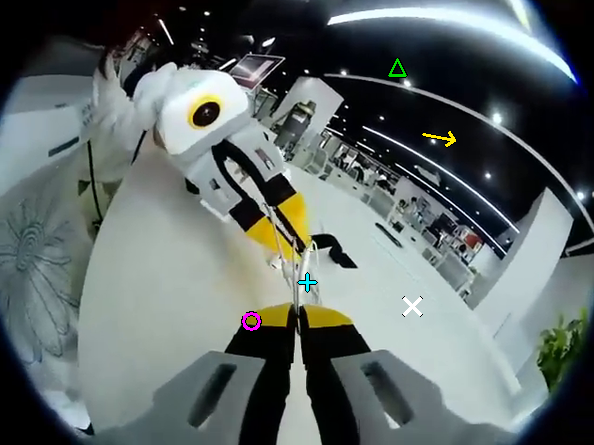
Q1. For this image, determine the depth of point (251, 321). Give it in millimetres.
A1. Depth: 88 millimeters.

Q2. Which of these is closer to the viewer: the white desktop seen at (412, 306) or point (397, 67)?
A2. The white desktop seen at (412, 306) is closer to the camera.

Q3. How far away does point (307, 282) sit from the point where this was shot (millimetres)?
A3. 200 millimeters from the camera.

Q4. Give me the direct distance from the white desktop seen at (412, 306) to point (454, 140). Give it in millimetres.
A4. Somewhere around 4158 millimeters.

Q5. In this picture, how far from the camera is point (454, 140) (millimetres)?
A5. I'd say 2748 millimeters.

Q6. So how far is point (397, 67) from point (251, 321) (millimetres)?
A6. About 3588 millimeters, straight-line.

